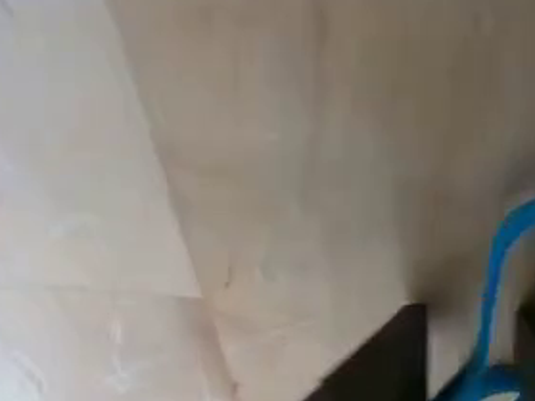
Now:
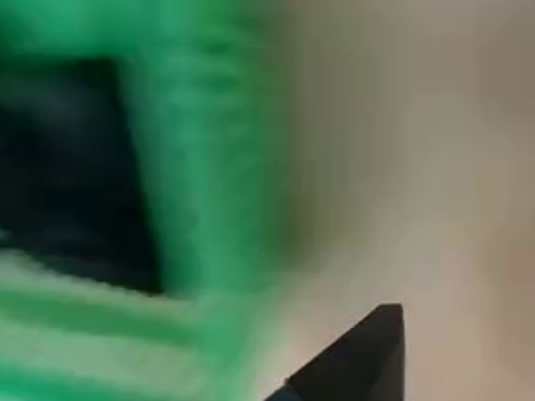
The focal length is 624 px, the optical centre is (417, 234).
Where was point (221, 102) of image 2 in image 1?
out of view
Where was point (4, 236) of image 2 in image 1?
out of view
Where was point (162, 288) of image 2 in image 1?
out of view
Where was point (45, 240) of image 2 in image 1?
out of view
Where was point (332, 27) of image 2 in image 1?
out of view
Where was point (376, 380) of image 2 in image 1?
on the gripper
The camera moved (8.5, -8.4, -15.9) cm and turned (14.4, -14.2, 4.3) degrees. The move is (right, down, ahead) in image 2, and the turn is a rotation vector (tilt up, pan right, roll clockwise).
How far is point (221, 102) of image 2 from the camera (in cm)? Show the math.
In image 1: out of view, so can't triangulate
Depth ≈ 15.8 cm
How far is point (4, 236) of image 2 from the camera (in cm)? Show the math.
In image 1: out of view, so can't triangulate
Depth ≈ 16.6 cm
